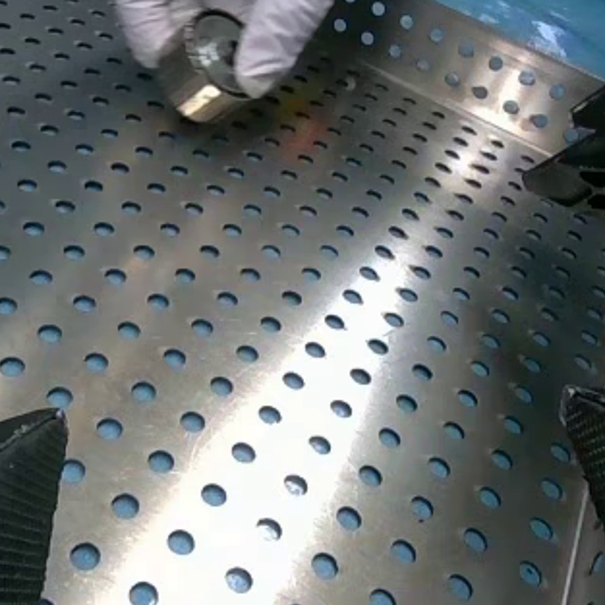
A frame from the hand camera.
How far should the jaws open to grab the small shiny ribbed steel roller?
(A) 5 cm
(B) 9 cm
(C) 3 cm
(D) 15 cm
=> C
